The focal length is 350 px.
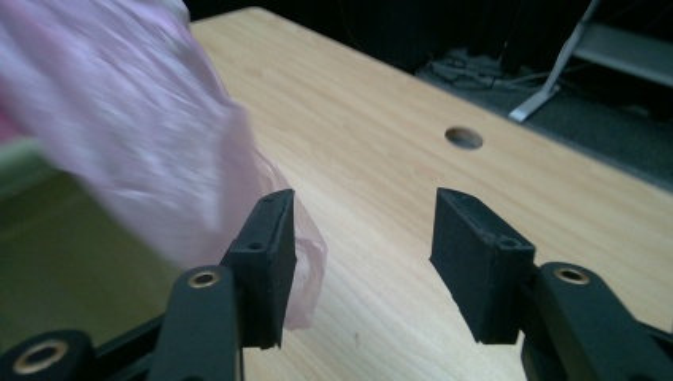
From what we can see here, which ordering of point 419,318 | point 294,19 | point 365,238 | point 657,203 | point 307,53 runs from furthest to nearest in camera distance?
point 294,19 → point 307,53 → point 657,203 → point 365,238 → point 419,318

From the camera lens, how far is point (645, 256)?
33.1 centimetres

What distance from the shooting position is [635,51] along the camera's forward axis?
1.49 m

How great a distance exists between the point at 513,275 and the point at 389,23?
69.14 inches

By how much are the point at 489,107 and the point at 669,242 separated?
152.3cm

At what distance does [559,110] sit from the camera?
1730 millimetres

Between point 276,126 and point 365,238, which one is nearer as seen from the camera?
point 365,238

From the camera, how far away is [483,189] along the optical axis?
0.38m

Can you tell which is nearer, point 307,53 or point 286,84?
point 286,84

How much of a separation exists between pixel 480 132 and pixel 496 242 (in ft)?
1.41

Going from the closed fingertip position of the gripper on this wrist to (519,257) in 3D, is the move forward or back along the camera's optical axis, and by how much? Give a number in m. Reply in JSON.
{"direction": "back", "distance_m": 0.042}

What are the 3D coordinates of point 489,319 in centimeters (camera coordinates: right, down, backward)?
(3.4, 2.8, -7.5)

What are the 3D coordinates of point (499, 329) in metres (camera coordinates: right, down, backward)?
(0.036, 0.030, -0.075)

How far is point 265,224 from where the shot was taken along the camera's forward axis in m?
0.08

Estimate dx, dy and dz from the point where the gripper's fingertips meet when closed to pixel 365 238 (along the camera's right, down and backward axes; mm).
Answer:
(20, 37, -215)

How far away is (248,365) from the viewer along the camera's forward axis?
0.24 metres

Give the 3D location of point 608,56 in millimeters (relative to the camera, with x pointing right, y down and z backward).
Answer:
(1240, -614, -1549)

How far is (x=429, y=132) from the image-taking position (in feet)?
1.48

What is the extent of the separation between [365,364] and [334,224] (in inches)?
5.12

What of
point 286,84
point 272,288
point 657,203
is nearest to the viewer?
point 272,288

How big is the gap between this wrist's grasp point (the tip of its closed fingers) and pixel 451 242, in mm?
31

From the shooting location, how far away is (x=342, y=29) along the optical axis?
5.516 feet

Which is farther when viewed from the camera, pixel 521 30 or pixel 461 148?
pixel 521 30

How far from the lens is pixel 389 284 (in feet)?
0.97

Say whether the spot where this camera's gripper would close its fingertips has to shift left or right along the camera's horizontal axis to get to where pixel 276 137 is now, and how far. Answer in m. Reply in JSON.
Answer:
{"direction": "left", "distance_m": 0.081}

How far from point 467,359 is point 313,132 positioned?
29.8 centimetres

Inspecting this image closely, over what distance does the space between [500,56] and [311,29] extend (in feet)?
3.68
